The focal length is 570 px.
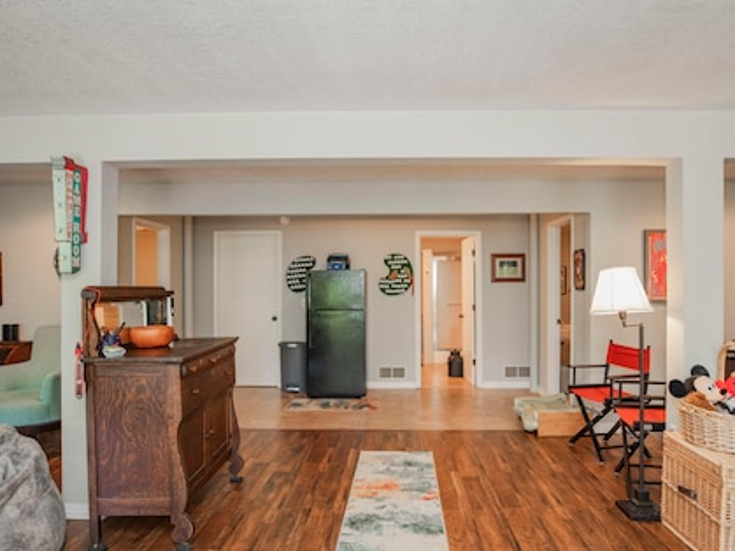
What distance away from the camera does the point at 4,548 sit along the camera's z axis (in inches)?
101

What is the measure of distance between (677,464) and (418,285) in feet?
14.6

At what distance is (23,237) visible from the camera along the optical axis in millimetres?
5813

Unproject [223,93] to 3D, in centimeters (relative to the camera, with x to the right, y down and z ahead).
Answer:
(-76, -96, 306)

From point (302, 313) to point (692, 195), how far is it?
485 cm

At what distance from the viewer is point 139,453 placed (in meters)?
2.87

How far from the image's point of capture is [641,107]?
3217 mm

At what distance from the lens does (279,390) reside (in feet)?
23.0

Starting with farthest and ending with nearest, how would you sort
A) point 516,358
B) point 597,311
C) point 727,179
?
point 516,358 > point 727,179 > point 597,311

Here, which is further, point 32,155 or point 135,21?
point 32,155

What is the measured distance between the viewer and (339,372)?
655 cm

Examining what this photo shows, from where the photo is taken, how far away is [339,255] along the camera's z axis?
6840 mm

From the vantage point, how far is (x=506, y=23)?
2.18m

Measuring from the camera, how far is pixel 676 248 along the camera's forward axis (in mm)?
3317

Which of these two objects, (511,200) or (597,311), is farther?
(511,200)

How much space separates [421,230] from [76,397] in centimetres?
467

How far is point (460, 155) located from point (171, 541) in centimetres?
262

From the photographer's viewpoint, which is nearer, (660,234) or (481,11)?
(481,11)

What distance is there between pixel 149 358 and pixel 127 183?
10.4ft

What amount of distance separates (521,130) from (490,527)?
2.23 metres

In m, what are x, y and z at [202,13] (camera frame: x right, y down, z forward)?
(-0.61, -0.97, 2.15)

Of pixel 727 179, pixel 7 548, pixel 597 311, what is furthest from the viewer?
pixel 727 179

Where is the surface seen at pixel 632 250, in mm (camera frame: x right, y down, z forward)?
(2515, -238, 5257)
